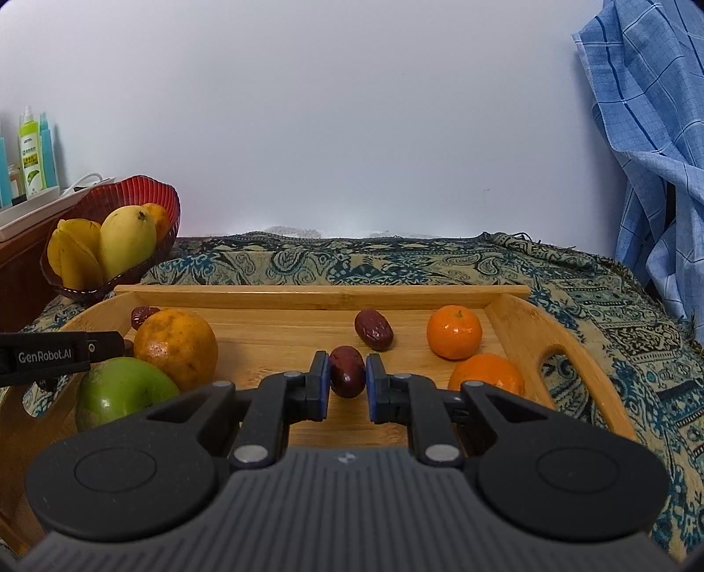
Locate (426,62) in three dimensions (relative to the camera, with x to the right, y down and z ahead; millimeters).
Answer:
(119, -338, 415)

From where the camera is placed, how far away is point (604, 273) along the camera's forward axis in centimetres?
33.2

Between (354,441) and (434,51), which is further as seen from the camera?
(434,51)

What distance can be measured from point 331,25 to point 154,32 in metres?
0.333

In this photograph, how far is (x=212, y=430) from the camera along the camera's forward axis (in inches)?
2.63

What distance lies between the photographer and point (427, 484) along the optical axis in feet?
0.156

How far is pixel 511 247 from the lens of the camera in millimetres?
422

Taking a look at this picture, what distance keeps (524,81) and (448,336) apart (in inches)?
18.82

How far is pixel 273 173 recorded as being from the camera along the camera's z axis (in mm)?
511

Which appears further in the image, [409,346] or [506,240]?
[506,240]

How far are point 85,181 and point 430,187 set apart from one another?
664mm

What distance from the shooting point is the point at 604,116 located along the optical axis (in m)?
0.355

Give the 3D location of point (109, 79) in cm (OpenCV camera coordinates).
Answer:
(-47.4, -39.8, 42.2)

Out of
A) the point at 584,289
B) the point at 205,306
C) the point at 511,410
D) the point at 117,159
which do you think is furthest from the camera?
the point at 117,159

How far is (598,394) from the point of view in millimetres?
130

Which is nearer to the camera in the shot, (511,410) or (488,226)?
(511,410)

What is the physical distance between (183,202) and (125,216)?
0.853 feet

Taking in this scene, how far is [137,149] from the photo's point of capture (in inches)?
19.47

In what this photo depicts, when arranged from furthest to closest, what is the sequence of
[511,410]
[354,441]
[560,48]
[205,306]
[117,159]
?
1. [117,159]
2. [560,48]
3. [205,306]
4. [354,441]
5. [511,410]

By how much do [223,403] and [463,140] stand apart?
1.690ft

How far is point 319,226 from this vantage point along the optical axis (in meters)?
0.546

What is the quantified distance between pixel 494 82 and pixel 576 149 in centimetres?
19.6

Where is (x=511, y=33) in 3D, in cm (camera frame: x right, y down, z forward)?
(26.4, -40.3, 37.1)
